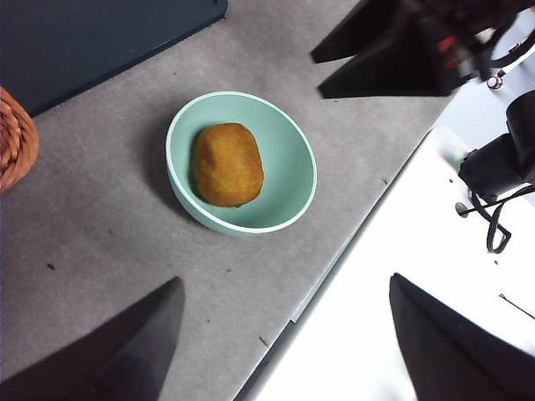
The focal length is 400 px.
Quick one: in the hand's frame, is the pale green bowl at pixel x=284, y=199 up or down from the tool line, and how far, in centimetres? It's 5.4 cm down.
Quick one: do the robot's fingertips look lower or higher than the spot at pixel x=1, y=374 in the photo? In the photo, the robot's fingertips appear higher than the spot at pixel x=1, y=374.
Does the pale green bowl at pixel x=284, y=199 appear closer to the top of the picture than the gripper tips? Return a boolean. True.
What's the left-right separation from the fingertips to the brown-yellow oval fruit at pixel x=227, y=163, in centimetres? 4.8 cm left, more or less.
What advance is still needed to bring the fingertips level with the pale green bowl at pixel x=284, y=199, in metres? Approx. 0.209 m.
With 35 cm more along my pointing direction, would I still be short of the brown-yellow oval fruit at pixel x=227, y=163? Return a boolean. False
